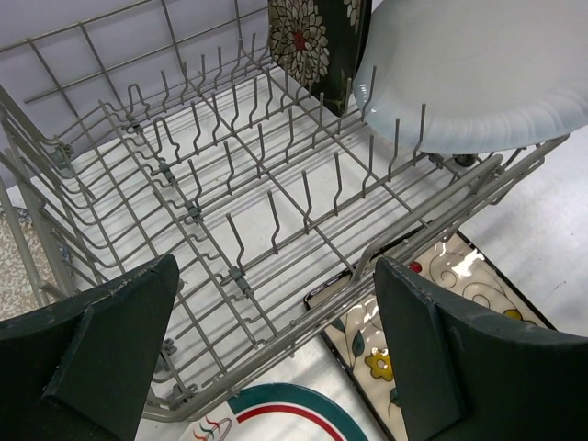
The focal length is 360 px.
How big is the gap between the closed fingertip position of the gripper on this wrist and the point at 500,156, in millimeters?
200

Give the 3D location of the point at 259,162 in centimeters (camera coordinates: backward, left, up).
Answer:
(-49.8, 3.8, 8.5)

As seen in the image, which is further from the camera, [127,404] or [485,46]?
[485,46]

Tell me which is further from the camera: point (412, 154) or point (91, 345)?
point (412, 154)

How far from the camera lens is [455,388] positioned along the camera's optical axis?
7.8cm

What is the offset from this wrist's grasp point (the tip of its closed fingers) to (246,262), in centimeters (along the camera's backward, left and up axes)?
(-28.8, 4.4, -3.0)

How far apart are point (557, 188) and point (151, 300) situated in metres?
0.560

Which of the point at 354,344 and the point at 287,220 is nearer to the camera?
the point at 354,344

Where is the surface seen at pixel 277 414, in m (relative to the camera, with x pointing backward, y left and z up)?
(-0.347, 0.009, -0.185)

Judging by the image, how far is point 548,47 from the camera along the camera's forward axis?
0.324 m

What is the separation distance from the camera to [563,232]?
0.454 metres

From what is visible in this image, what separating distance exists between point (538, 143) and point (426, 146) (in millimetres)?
126

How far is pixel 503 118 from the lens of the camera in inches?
14.54

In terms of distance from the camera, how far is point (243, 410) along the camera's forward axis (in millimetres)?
347

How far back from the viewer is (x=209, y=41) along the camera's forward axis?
0.557 m

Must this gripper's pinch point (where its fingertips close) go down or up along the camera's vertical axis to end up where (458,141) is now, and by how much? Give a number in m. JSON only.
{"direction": "up", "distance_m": 0.111}

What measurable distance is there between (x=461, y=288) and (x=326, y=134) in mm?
277

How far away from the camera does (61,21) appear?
42.8cm

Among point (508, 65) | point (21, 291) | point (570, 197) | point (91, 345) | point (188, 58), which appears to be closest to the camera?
point (91, 345)

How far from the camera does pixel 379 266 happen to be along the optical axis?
0.143 m

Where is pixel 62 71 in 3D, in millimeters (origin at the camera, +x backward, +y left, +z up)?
(-465, 293, 199)

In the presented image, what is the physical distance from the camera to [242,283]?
403 mm

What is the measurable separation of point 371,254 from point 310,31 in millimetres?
377

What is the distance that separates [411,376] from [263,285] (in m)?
0.324

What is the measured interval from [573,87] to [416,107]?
0.162 meters

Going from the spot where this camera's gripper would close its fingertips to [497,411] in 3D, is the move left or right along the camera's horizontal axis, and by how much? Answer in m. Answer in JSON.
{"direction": "right", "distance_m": 0.043}

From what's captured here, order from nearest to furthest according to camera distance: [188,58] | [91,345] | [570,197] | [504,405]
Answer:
[504,405], [91,345], [570,197], [188,58]
